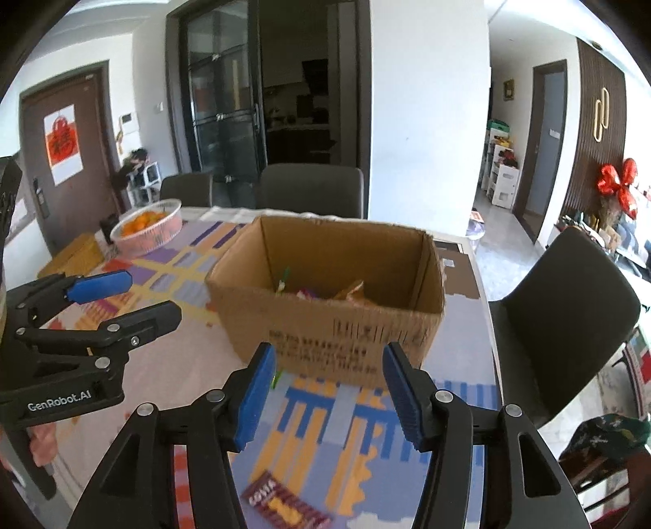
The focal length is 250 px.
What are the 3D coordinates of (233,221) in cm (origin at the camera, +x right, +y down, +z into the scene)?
(-28.2, -17.4, 68.8)

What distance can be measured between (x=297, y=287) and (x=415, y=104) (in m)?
1.149

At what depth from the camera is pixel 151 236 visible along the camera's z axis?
55.5 centimetres

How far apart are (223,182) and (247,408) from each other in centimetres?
207.4

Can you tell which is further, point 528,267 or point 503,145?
point 503,145

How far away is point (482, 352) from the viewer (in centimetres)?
32.0

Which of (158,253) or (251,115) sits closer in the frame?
(158,253)

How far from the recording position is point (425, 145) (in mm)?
1085

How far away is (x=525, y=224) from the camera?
2385mm

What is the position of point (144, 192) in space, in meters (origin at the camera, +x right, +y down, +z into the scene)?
(-1.637, -0.775, 1.679)

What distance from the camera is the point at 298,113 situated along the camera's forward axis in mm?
3097

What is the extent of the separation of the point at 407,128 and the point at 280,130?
2.680 metres

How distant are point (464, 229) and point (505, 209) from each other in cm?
228.7

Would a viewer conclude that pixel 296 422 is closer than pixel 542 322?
Yes

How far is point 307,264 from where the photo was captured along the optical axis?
36.9 centimetres

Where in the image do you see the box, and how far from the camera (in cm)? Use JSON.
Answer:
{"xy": [325, 291], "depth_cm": 39.5}

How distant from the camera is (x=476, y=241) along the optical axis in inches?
67.46

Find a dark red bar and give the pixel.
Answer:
(284, 505)

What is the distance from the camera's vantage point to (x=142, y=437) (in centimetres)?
4.7
